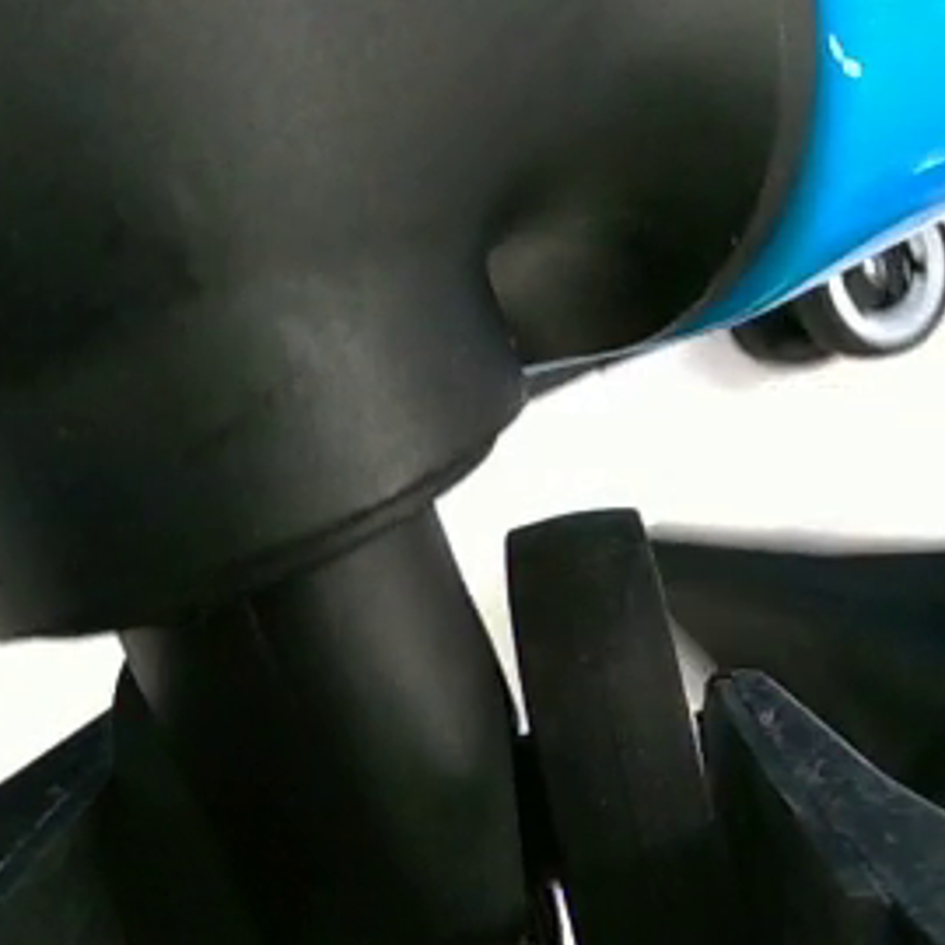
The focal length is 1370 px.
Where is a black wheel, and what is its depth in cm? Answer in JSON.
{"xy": [652, 883], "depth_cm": 10.9}
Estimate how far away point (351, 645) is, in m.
0.10
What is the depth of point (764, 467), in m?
0.43
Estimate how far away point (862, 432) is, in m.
0.46
